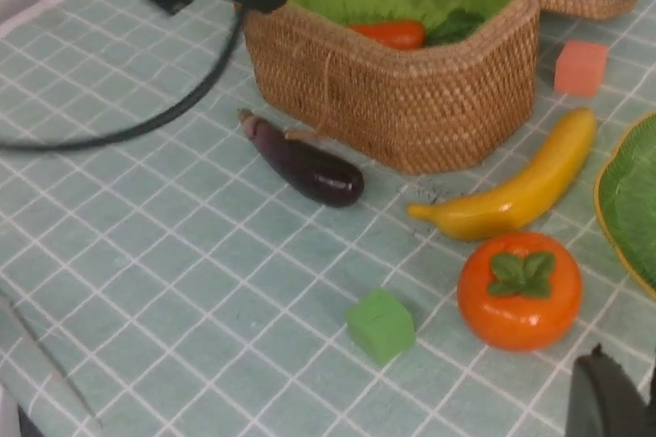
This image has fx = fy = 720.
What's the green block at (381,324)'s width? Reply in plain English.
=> The physical width of the green block at (381,324) comes out to 46 mm.
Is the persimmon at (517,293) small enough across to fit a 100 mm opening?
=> Yep
